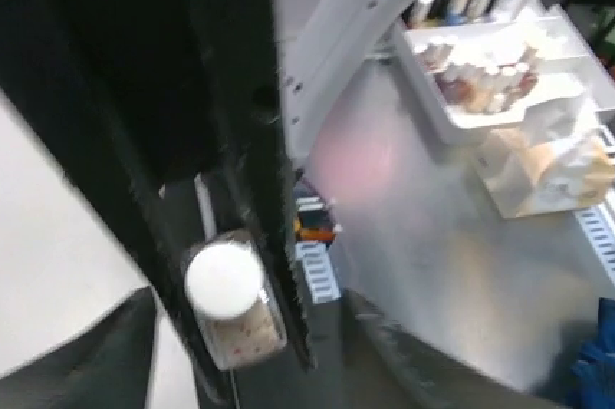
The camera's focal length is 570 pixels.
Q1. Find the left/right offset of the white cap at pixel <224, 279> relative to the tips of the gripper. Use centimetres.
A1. 0.5 cm left.

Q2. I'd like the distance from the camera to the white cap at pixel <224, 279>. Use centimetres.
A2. Around 12.2 cm.

